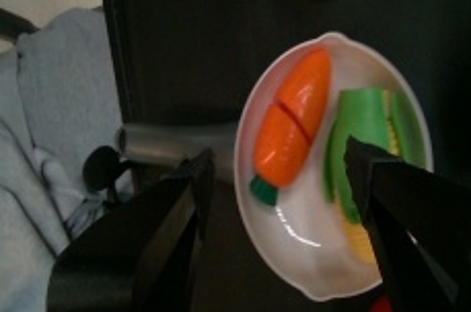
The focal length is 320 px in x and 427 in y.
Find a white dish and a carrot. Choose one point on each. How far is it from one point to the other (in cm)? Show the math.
White dish: pixel (301, 239), depth ≈ 22.7 cm
Carrot: pixel (288, 128), depth ≈ 21.1 cm
Difference in the image plane ≈ 5.9 cm
Depth difference = 22.7 - 21.1 = 1.6 cm
Total distance = sqrt(difference in the image plane^2 + depth difference^2) = sqrt(5.9^2 + 1.6^2) = 6.1 cm
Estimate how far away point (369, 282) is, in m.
0.200
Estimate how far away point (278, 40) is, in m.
0.243
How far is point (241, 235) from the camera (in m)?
0.253
